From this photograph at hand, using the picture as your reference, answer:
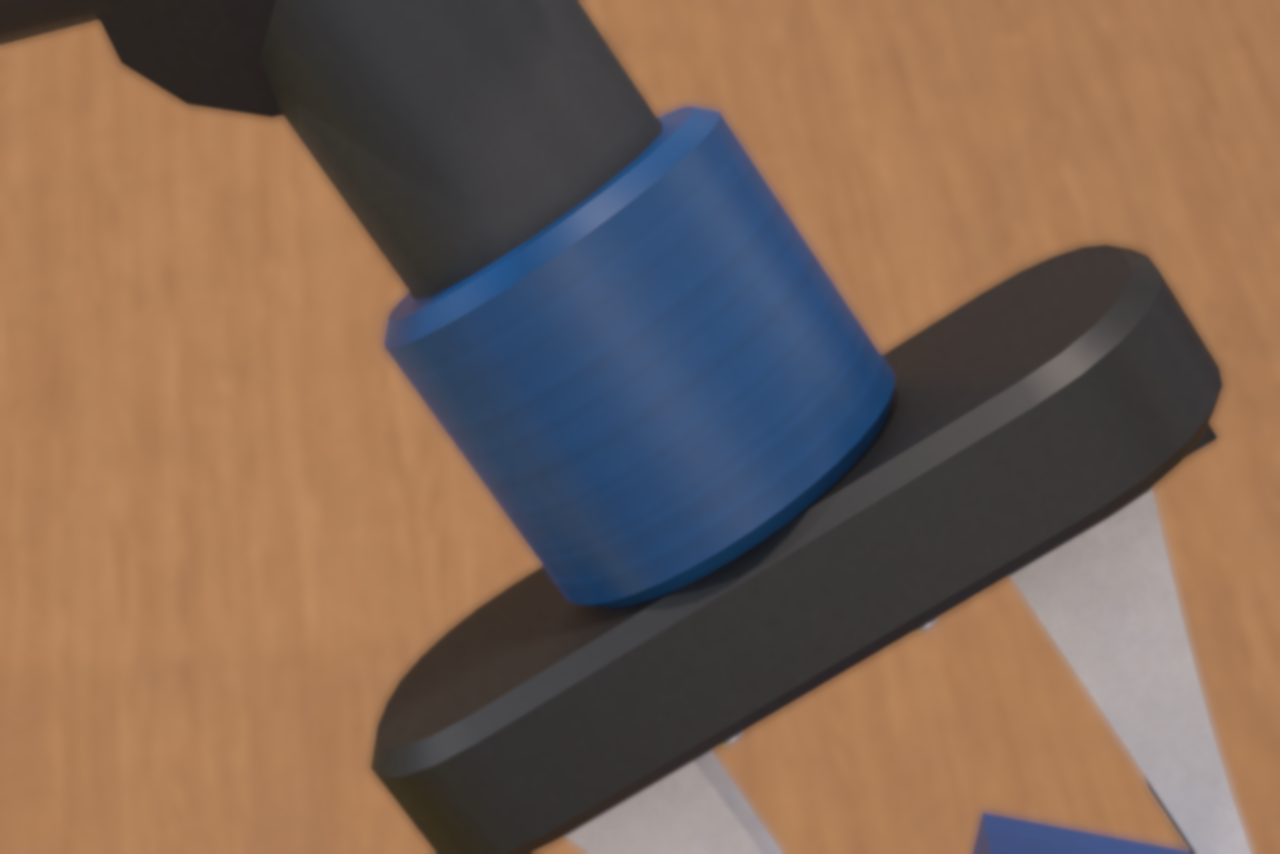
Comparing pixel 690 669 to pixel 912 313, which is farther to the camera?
pixel 912 313

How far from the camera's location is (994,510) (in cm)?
29.2

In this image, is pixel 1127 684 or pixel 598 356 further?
pixel 1127 684

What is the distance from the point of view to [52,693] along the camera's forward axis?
1437mm

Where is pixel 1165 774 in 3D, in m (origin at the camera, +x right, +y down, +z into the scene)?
(0.083, 0.055, 0.331)

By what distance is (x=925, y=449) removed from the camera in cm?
29.2

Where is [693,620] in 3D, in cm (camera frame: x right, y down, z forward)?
(0.8, 2.8, 30.0)

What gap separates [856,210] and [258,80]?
1490 millimetres

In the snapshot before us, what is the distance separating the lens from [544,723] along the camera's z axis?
0.306 meters

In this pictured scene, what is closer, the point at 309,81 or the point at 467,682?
the point at 309,81

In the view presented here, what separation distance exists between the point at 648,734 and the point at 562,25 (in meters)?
0.103

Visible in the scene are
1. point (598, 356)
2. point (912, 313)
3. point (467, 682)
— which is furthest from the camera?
point (912, 313)

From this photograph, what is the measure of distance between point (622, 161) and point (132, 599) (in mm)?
1252

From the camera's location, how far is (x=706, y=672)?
0.302 meters

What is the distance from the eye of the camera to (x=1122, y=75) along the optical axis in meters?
1.887

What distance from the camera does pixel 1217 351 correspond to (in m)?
1.721

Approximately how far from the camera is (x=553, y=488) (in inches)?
11.75

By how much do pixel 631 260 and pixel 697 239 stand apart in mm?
11

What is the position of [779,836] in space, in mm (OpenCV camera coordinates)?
(96, 282, 1438)

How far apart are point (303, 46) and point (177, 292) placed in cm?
138.7

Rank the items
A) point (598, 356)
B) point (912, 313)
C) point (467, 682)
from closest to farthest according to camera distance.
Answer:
point (598, 356) → point (467, 682) → point (912, 313)

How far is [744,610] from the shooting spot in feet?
0.981

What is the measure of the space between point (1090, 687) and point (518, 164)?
0.122m
